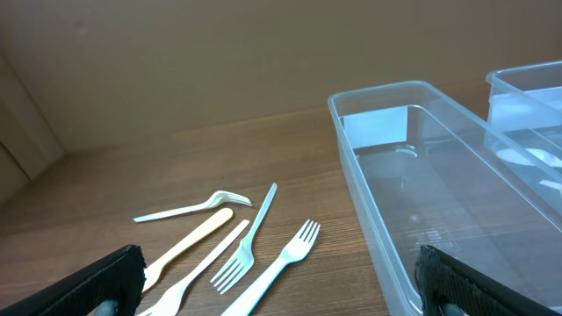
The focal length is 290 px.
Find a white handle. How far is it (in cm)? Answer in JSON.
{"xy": [219, 219], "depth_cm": 36.5}
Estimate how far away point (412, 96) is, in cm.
38.1
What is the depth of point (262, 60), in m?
0.55
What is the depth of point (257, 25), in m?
0.52
